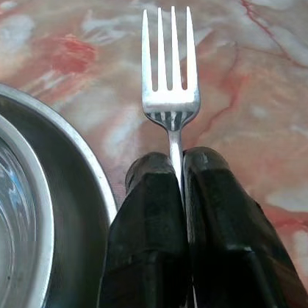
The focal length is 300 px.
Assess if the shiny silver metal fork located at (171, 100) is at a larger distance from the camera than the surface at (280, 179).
no

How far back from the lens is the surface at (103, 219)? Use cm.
12.4 cm

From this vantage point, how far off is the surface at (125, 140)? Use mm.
188 mm

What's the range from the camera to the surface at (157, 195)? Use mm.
68 mm

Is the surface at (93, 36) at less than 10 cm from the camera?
no

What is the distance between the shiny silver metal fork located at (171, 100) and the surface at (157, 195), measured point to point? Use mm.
59 mm

